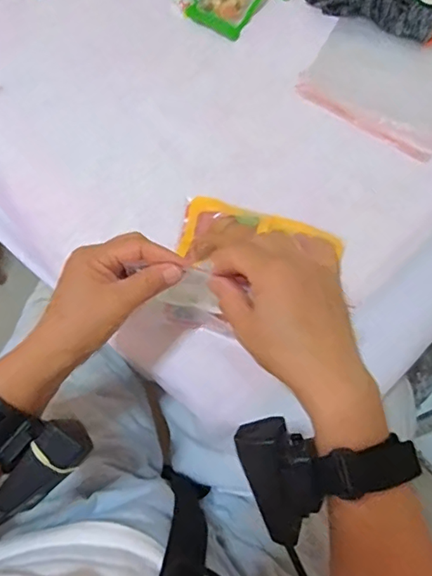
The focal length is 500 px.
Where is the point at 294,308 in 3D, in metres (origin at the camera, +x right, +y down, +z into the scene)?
(0.048, 0.013, 0.311)

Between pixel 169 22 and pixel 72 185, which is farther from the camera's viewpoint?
pixel 169 22

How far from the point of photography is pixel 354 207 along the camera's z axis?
532 millimetres

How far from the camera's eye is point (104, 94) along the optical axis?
1.819ft

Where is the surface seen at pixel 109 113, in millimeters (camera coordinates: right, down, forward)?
(-117, -191, 546)

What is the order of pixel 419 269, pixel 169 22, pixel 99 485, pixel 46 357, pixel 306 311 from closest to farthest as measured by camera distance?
pixel 306 311
pixel 46 357
pixel 99 485
pixel 419 269
pixel 169 22

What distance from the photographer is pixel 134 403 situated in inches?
20.73

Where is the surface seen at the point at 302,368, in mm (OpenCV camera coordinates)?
(53, 49, 305)

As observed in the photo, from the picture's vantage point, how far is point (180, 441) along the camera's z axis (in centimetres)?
55.9

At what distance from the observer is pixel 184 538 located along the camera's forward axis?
1.229 ft

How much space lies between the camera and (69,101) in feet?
1.79

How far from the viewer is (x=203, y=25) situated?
0.62m

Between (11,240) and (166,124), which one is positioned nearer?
(11,240)

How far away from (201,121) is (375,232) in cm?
22.6

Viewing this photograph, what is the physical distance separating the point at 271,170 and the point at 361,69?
7.21 inches

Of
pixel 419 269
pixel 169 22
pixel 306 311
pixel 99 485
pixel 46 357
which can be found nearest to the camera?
pixel 306 311

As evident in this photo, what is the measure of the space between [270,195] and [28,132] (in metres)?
0.27

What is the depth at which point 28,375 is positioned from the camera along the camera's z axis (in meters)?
0.34

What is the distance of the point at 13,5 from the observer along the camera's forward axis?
607mm

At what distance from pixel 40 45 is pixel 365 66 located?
0.38 m

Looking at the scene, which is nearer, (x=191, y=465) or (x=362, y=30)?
(x=191, y=465)

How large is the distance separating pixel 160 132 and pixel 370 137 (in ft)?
0.76

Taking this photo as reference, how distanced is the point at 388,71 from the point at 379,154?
129mm
